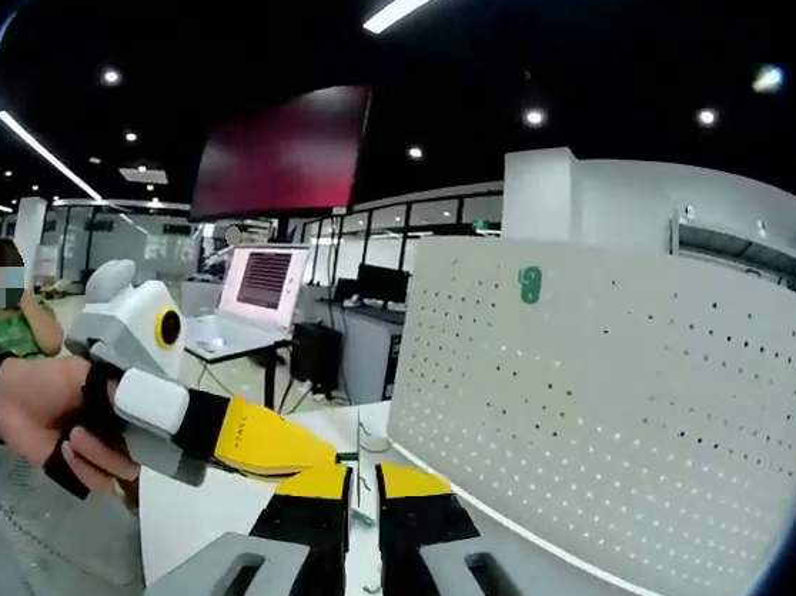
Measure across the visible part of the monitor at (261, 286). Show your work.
Real size ~ 22.4 cm
Opposite edges: (252, 322), (272, 246)
Size in pixels = sqrt((272 - 252)**2 + (322 - 246)**2) = 79 px
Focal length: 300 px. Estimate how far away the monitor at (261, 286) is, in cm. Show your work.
Depth = focal length * real size / size in pixels = 300 * 22.4 / 79 = 85.1 cm
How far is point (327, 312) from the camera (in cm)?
291.0
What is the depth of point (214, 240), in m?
4.93
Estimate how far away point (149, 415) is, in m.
0.09
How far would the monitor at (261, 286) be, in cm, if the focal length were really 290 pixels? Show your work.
Depth = focal length * real size / size in pixels = 290 * 22.4 / 79 = 82.2 cm
